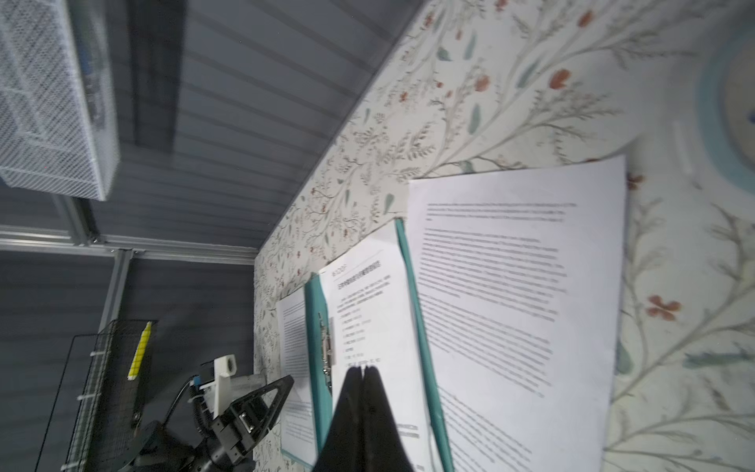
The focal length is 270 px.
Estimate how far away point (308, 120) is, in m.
0.548
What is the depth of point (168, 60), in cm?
40.7
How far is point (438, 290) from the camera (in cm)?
29.2
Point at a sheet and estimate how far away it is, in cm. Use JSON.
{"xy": [517, 236], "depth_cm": 22.9}
